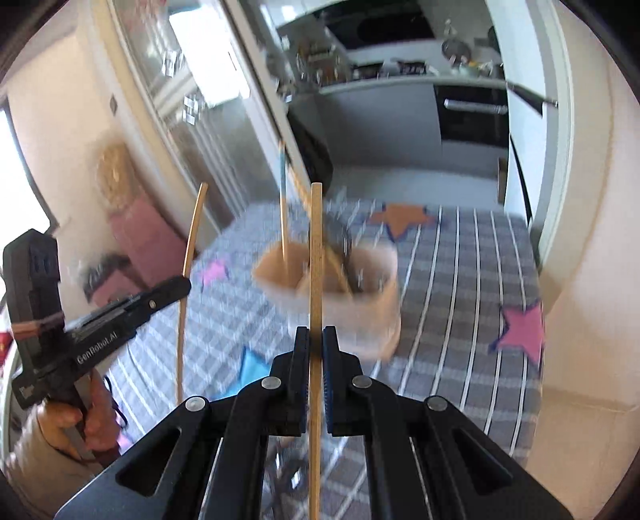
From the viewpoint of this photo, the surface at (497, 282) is 30.1cm away.
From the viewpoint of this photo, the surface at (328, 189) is 103.7cm away.
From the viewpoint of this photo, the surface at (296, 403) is 7.1cm away.
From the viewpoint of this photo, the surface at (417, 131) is 151.5cm away.
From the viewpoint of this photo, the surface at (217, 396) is 31.8cm away.
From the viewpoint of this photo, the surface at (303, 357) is 9.3cm away.
